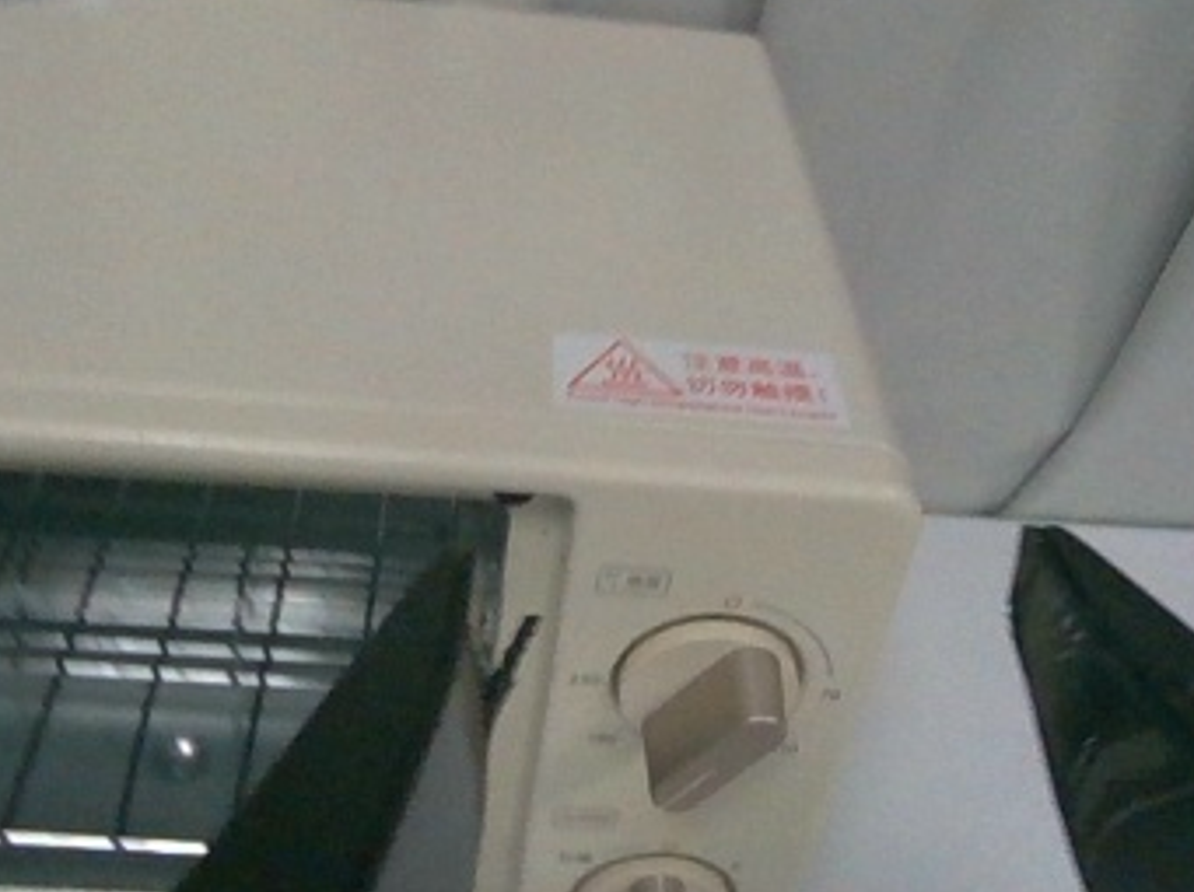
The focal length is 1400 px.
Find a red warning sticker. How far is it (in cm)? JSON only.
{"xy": [663, 376], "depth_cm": 27.4}
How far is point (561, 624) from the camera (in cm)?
26.4
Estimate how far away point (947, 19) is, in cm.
41.2
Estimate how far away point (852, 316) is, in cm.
30.3
